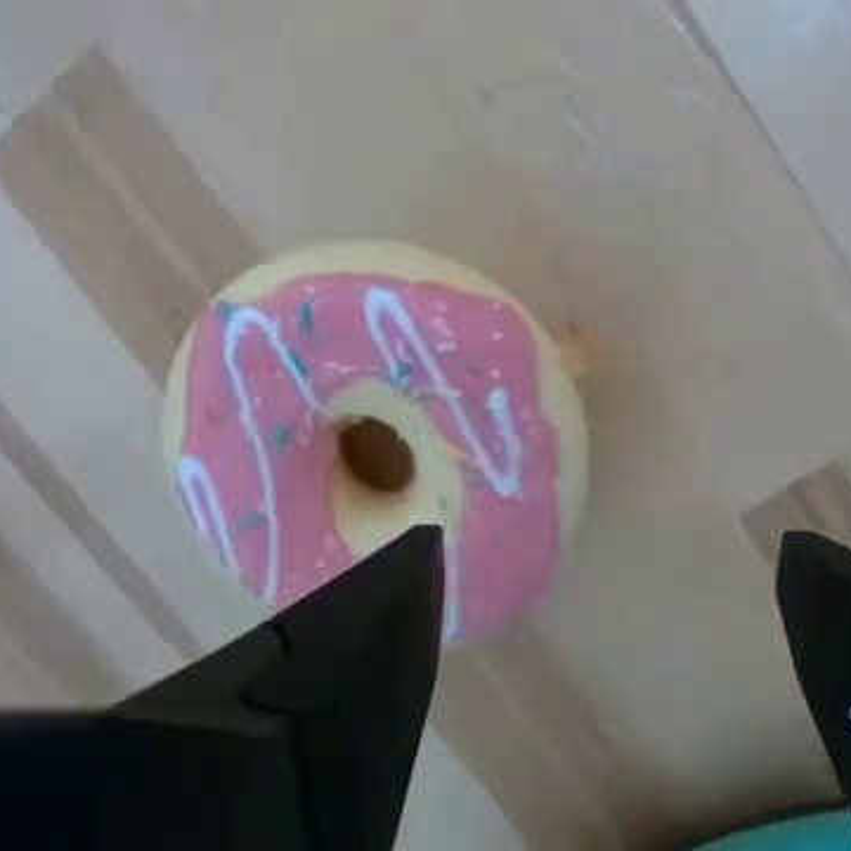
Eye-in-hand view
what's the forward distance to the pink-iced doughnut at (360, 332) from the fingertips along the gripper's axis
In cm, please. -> Around 3.4 cm to go.
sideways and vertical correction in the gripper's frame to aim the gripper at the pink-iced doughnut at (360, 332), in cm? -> The in-plane displacement from the gripper axis to the pink-iced doughnut at (360, 332) amounts to 4.2 cm left and 2.5 cm up.
